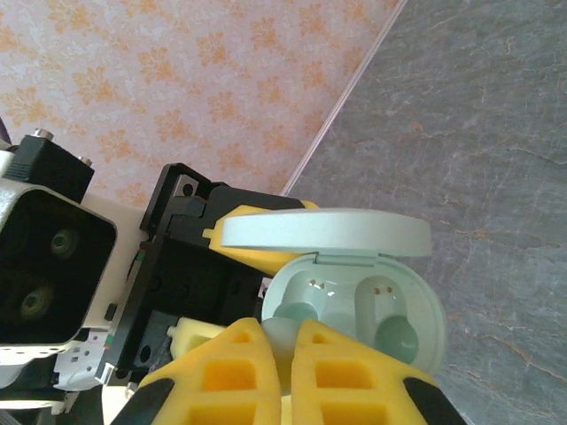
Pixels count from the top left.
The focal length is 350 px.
Judging by eye, pixel (82,176) is twelve centimetres from the camera.
The vector from pixel (178,97) to pixel (110,27) has a length of thirteen centimetres.
The camera sees pixel (407,148) at a depth of forty-eight centimetres.
From the viewpoint of this photo, pixel (514,68) is forty centimetres away.
The estimated depth of pixel (550,309) from the camera is thirty centimetres.
In camera coordinates, pixel (359,289) has a depth of ten centimetres.
Pixel (178,97) appears at a camera distance of fifty-seven centimetres.
